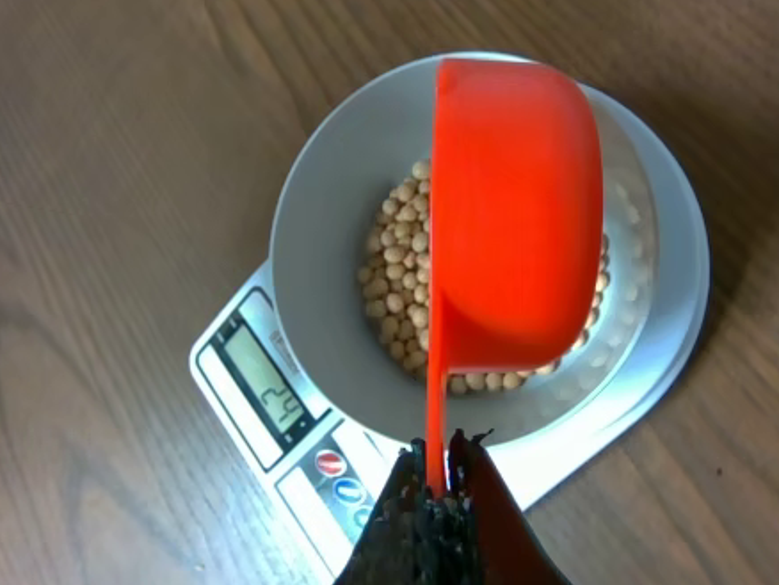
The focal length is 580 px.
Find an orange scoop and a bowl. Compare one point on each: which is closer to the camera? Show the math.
Orange scoop: at (516, 159), depth ≈ 9.6 cm
Bowl: at (367, 143), depth ≈ 19.8 cm
Compare the depths: 9.6 < 19.8
Answer: orange scoop
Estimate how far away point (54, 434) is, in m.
0.33
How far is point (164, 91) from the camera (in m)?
0.32
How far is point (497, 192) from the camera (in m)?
0.09
